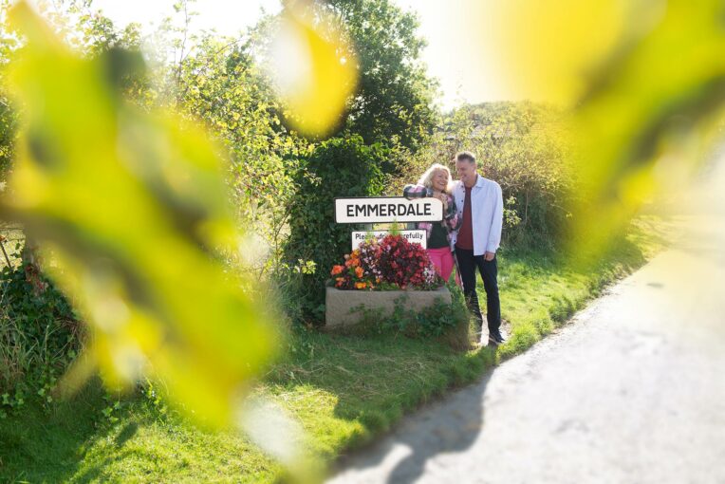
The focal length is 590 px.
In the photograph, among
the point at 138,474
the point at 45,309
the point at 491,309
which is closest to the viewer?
the point at 138,474

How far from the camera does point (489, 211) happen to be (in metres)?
5.70

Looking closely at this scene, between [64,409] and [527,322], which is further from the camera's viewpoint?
[527,322]

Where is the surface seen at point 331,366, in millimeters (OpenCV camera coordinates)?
(-267, 1078, 5117)

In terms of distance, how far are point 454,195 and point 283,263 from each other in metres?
1.94

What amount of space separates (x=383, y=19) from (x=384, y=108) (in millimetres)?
20713

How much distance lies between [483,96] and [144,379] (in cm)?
400

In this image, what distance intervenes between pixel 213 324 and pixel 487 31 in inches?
14.3

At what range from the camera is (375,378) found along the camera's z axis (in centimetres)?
491

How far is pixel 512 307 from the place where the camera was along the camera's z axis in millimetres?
7238

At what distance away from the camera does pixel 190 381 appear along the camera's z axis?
0.62m

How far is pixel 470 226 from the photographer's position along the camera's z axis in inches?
231

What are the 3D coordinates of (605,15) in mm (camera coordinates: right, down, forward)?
(194, -181, 473)

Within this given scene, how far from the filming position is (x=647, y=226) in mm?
1051

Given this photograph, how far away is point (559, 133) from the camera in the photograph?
0.59 metres

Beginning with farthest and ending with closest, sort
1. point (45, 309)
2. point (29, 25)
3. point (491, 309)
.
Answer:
point (491, 309) > point (45, 309) > point (29, 25)

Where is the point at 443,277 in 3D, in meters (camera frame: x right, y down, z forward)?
(0.90, 0.40, 6.58)

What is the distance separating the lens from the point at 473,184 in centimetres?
586

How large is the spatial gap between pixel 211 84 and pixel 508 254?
22.0 feet

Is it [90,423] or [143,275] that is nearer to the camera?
[143,275]

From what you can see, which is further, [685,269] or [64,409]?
[685,269]

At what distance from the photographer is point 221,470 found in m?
3.43

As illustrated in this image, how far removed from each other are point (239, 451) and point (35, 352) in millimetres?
1595
